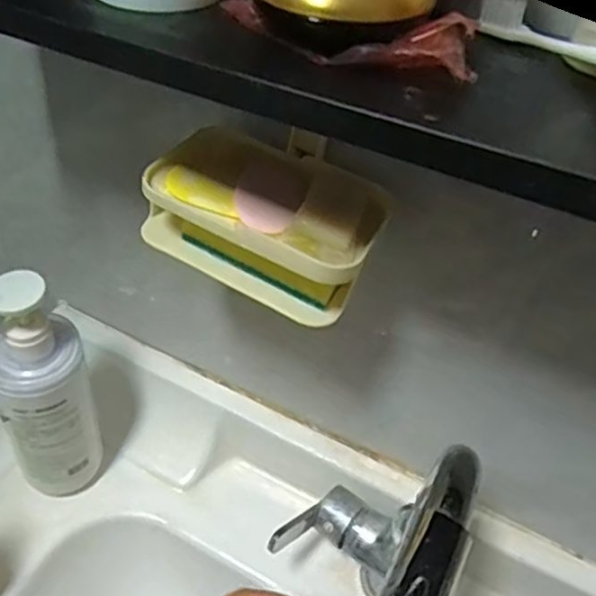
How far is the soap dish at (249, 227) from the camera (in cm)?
37.3
